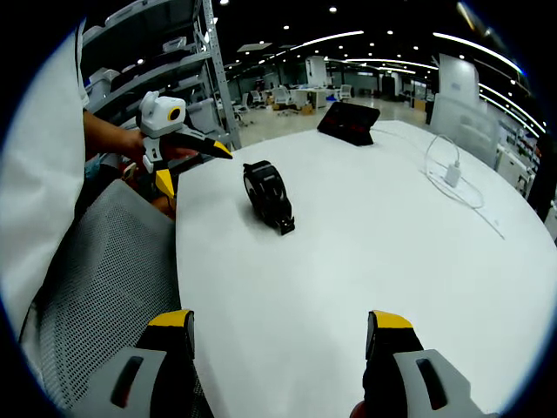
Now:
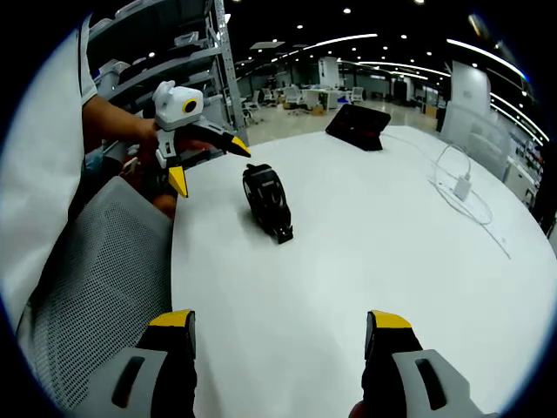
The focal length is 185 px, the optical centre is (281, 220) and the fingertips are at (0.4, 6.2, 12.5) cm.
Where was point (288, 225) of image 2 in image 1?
[289, 217]
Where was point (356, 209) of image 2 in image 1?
[352, 200]
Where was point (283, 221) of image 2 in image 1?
[284, 213]
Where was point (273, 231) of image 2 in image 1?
[276, 223]
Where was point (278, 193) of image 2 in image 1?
[279, 187]
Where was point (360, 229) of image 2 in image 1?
[357, 218]
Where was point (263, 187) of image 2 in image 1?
[264, 181]
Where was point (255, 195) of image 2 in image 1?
[257, 190]
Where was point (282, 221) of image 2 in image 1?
[283, 213]
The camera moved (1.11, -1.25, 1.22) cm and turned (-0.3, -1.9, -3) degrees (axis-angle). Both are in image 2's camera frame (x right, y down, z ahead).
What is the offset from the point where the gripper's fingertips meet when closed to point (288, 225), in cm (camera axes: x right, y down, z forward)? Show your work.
In image 1: (289, 217)
Lens distortion: small
Without the rotation = (289, 217) rotated by (0.3, 1.9, 3) degrees = (295, 217)
Parallax in y = 217 - 225 = -8 px, too small to triangulate
Estimated depth ≈ 25.5 cm
Right of the camera = (x - centre x) * depth / focal length = (288 - 281) * 25.5 / 185 = 1.0 cm
Down from the camera = (y - centre y) * depth / focal length = (225 - 220) * 25.5 / 185 = 0.7 cm
Offset = (right, down, depth) - fingertips = (1.0, 0.7, 25.5) - (0.4, 6.2, 12.5) = (0.6, -5.5, 13.0) cm
Would the fingertips close on that exact spot? no
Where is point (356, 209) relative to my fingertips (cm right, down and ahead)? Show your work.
In image 1: (352, 200)
Lens distortion: small
Without the rotation = (352, 200) rotated by (0.3, 1.9, 3) degrees = (360, 203)
Parallax in y = 203 - 209 = -6 px, too small to triangulate
Estimated depth ≈ 28.4 cm
Right of the camera ≈ 12.2 cm
Down from the camera ≈ -1.8 cm
Offset = (right, down, depth) - fingertips = (12.2, -1.8, 28.4) - (0.4, 6.2, 12.5) = (11.8, -8.0, 15.9) cm
Would the fingertips close on that exact spot? no
